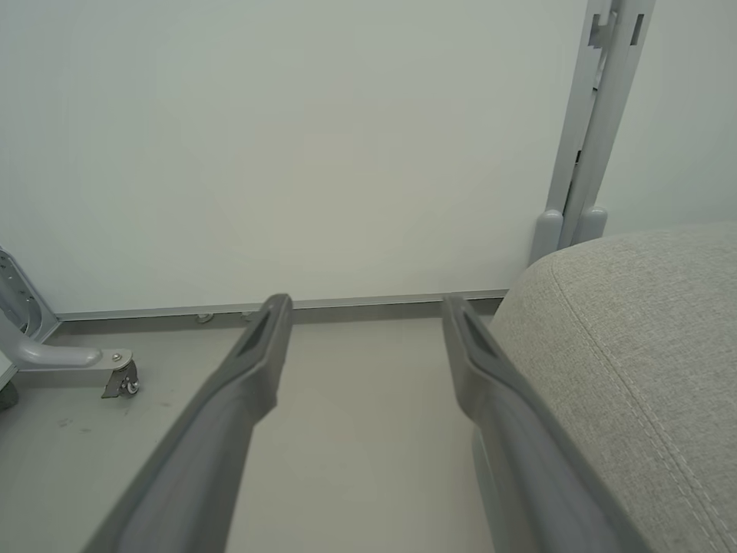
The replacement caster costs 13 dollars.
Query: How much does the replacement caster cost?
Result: 13 dollars
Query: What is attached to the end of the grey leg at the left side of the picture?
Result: a caster wheel
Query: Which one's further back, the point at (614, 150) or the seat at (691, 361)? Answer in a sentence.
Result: Given the point at (614, 150) and the seat at (691, 361), the farther one from the lens is the point at (614, 150).
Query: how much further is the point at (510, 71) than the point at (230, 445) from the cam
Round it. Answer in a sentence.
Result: From the camera, the point at (510, 71) is more distant than the point at (230, 445) by 0.42 m.
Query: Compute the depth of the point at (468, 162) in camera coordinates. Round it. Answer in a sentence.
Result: The depth at the point at (468, 162) is 0.56 m.
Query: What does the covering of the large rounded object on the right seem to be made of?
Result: woven fabric
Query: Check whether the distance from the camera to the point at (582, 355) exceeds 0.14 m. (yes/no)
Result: Yes
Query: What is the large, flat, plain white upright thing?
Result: a partition panel or whiteboard
